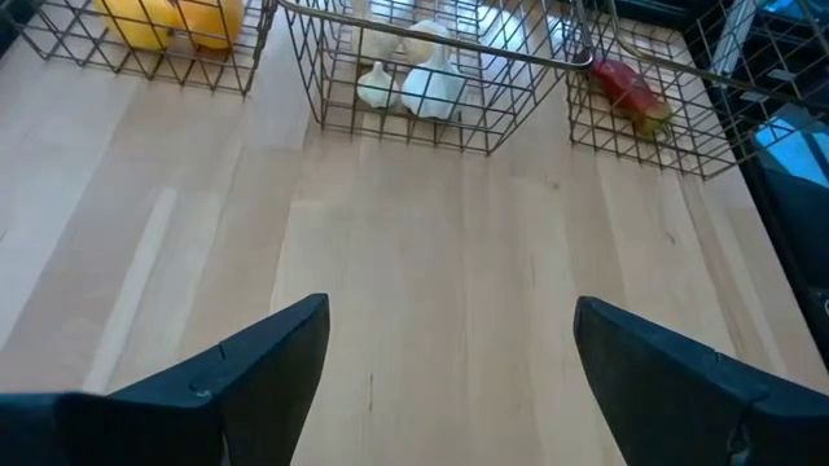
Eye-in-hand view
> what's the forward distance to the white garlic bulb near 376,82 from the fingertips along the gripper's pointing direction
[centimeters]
29.7
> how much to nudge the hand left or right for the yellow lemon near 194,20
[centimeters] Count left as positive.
+19.4
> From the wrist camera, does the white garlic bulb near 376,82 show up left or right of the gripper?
left
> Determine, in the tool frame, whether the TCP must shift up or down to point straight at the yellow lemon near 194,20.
up
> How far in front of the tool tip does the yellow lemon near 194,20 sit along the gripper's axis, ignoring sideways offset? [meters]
0.283
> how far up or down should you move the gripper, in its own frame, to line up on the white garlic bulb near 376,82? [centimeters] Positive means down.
-5.8
